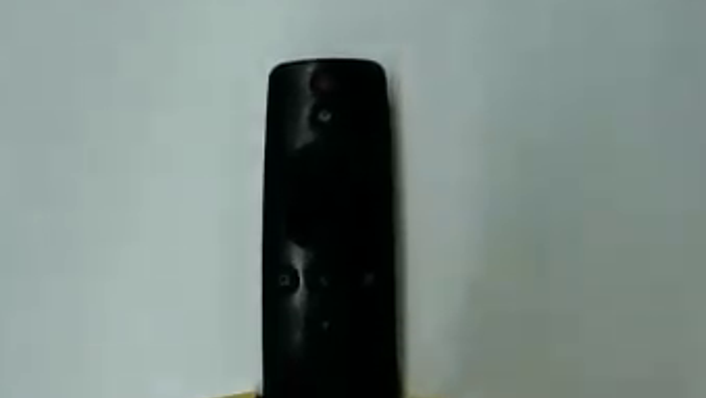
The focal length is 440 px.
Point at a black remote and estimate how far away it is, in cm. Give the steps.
Position in the image: (328, 232)
Edge pixels: (263, 304), (394, 304)
Size in pixels = 394 - 263 = 131 px
Physical size ≈ 3.5 cm
Depth = focal length * physical size / size in pixels = 440 * 3.5 / 131 = 11.8 cm
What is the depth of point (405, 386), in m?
0.124
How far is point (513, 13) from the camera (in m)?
0.152
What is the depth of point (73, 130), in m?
0.150
